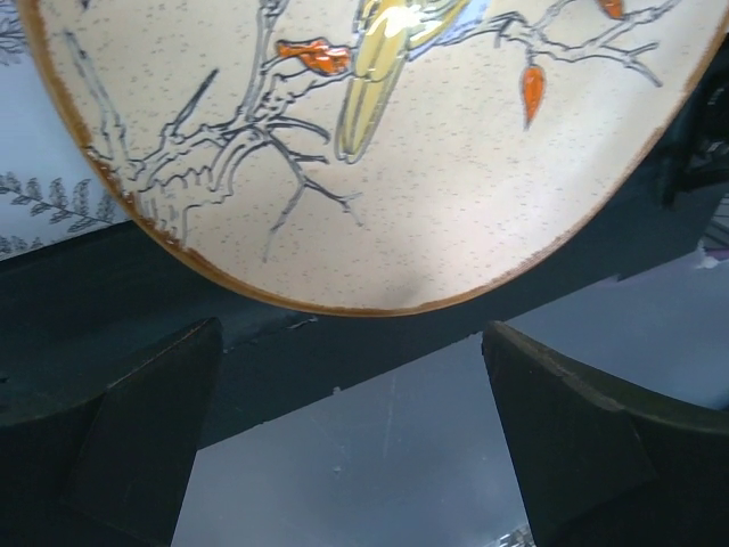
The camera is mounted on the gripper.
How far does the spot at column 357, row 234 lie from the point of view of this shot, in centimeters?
16cm

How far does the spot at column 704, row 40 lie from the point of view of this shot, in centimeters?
15cm

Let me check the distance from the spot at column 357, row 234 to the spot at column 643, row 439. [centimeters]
11cm

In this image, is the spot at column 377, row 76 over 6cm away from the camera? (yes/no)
yes

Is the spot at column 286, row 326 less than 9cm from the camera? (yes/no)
no

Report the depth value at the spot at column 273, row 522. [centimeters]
28cm

